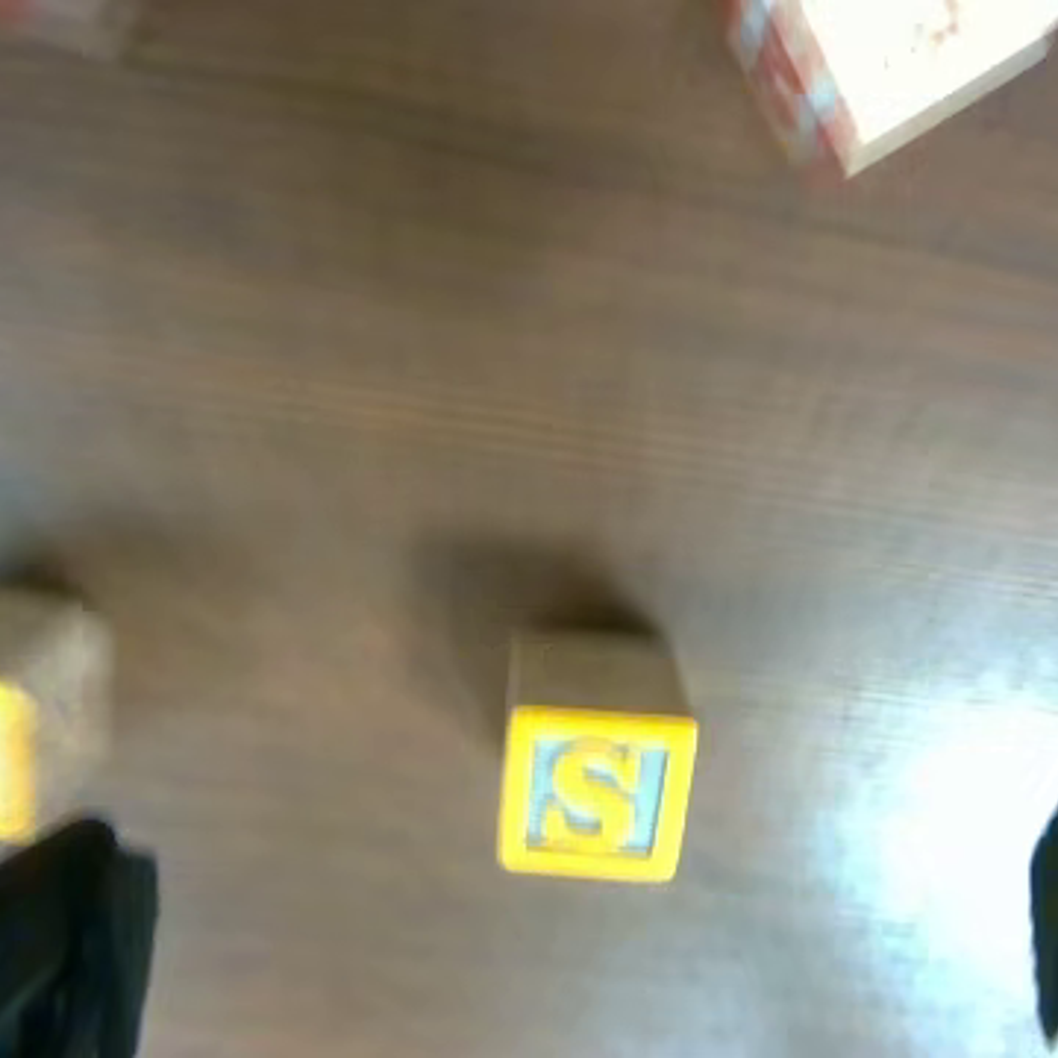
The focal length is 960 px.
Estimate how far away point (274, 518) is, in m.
0.169
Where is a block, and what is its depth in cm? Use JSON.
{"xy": [601, 730], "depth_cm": 14.8}
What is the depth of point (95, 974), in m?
0.083
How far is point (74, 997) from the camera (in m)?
0.082
